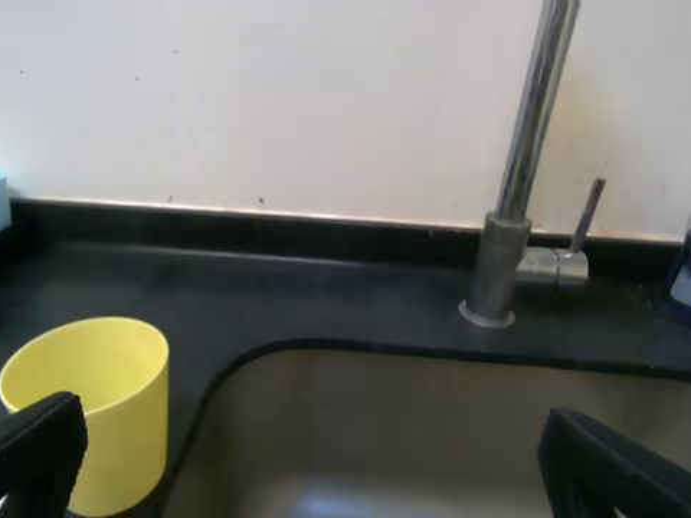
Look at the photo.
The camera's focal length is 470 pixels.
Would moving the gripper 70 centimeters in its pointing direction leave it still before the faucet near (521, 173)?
nope

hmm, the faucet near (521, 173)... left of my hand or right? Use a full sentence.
The lateral correction needed for the faucet near (521, 173) is to the right.

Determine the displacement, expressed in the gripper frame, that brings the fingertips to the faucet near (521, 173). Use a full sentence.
The hand-frame displacement from the fingertips to the faucet near (521, 173) is 15.3 centimeters to the right, 3.7 centimeters down and 28.3 centimeters forward.

